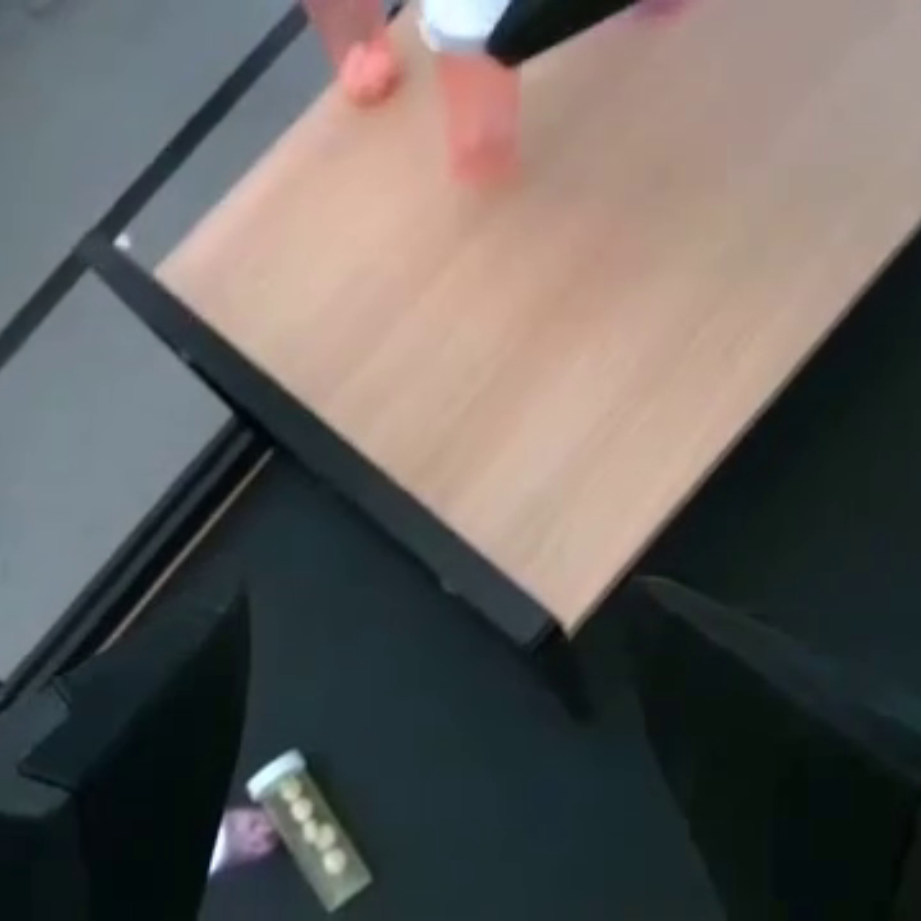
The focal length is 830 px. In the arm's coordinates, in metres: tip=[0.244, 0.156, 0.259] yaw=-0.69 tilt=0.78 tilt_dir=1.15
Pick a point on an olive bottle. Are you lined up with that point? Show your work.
Olive bottle: at (308, 825)
Where the gripper would land, going straight down: (555, 753)
Gap right in the picture ≈ -0.106 m
Gap up in the picture ≈ -0.028 m
Picture right, in the arm's axes = (cos(yaw), sin(yaw)) = (cos(-0.69), sin(-0.69)) = (0.771, -0.637)
Picture up, in the arm's axes = (-sin(yaw), cos(yaw)) = (0.637, 0.771)
Move = gap right × picture right + gap up × picture up = -0.106 × (0.771, -0.637) + (-0.028) × (0.637, 0.771) = (-0.100, 0.046) m
Target = tip + move = (0.244, 0.156) + (-0.100, 0.046) = (0.144, 0.202) m
Length of the move = √((-0.100)² + 0.046²) = 0.110 m
Lined up (within 0.02 m)? 0.110 ≥ 0.02, so no
